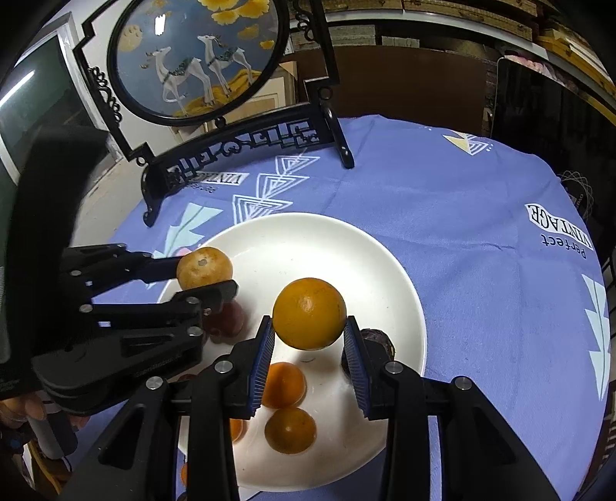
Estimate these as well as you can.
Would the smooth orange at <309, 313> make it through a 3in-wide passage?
Yes.
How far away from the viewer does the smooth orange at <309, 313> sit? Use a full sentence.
From the viewpoint of this photo, the smooth orange at <309, 313> is 3.9in away.
